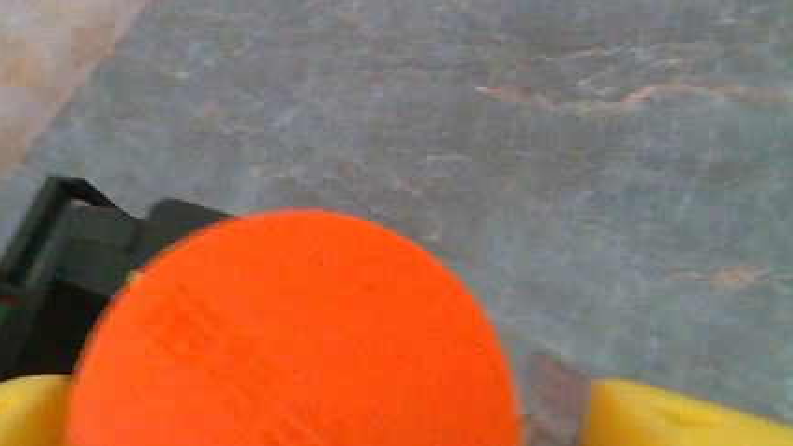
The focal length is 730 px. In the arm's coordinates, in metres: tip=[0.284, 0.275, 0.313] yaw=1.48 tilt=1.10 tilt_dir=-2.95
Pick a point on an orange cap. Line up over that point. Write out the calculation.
Orange cap: pixel (292, 420)
Spot straight below the gripper: (333, 413)
Gap right in the picture ≈ 0.003 m
Gap up in the picture ≈ -0.005 m
Picture right, in the arm's axes = (cos(yaw), sin(yaw)) = (cos(1.48), sin(1.48)) = (0.091, 0.996)
Picture up, in the arm's axes = (-sin(yaw), cos(yaw)) = (-0.996, 0.091)
Move = gap right × picture right + gap up × picture up = 0.003 × (0.091, 0.996) + (-0.005) × (-0.996, 0.091) = (0.005, 0.003) m
Target = tip + move = (0.284, 0.275) + (0.005, 0.003) = (0.289, 0.278) m
Length of the move = √(0.005² + 0.003²) = 0.006 m
Already lined up (within 0.02 m)? 0.006 < 0.02, so yes
